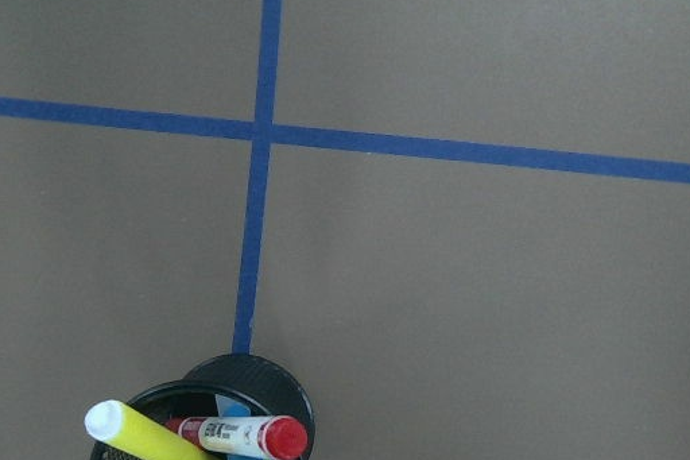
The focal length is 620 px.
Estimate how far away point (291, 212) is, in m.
0.334
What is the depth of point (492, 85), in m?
0.322
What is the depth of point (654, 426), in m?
0.331
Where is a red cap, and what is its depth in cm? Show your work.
Position in the image: (286, 439)
Edge pixels: (264, 438), (307, 438)
Apparent size = 307 − 264 = 43 px
True size ≈ 1.5 cm
Depth = focal length × true size ÷ apparent size = 620 × 1.5 ÷ 43 = 21.6 cm
